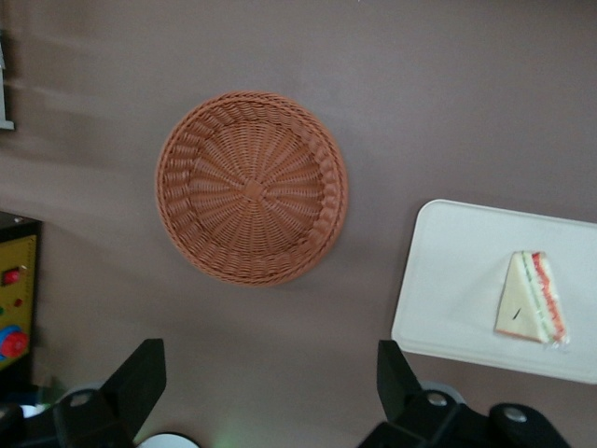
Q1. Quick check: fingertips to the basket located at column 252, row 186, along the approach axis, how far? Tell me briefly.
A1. 17.0 inches.

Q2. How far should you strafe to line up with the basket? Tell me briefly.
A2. About 2.5 inches to the left, I think.

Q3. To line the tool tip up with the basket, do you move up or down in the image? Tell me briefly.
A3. Up, in the camera frame.

